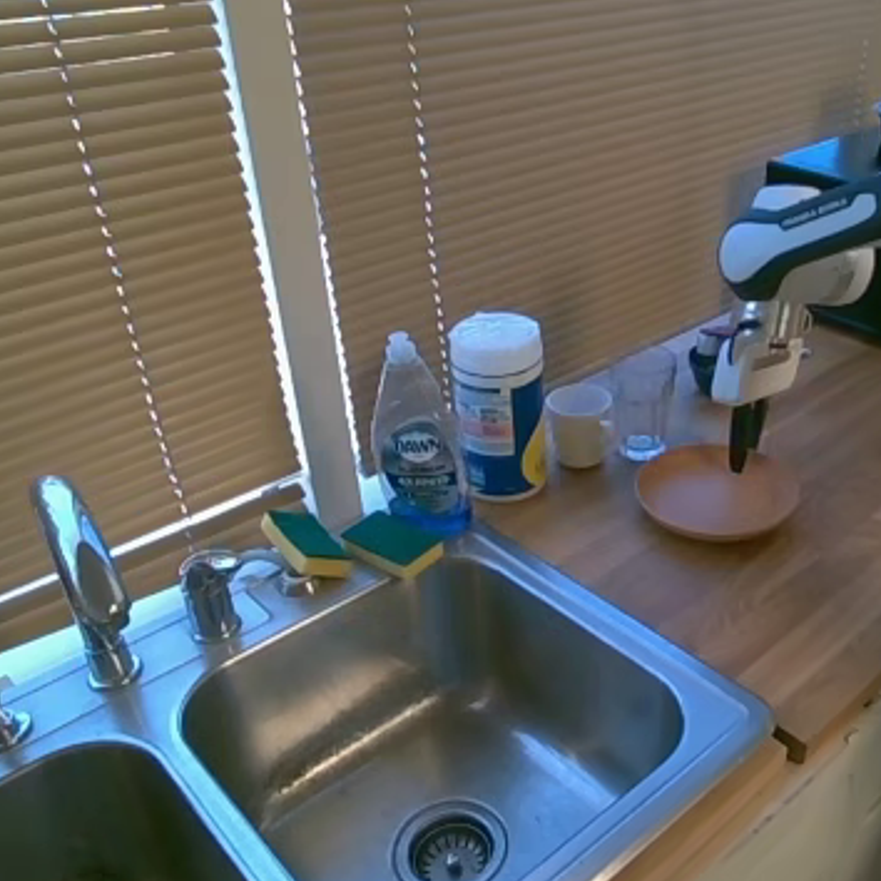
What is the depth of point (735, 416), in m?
1.222
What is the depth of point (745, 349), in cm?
114.2
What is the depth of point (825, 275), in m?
1.068
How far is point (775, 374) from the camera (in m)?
1.241
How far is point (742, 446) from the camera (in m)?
1.230
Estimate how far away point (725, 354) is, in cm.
114.3
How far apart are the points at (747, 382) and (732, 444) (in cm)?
10.1
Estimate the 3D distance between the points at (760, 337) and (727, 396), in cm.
8.9
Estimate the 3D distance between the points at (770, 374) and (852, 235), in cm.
30.1
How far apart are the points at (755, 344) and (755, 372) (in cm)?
3.7
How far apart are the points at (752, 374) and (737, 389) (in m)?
0.041
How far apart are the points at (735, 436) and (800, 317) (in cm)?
16.4
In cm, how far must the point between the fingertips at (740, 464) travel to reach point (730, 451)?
3.3
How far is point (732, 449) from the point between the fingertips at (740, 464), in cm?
3.6
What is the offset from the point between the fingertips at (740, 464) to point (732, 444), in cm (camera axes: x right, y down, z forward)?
-1.4, -2.5, -3.0
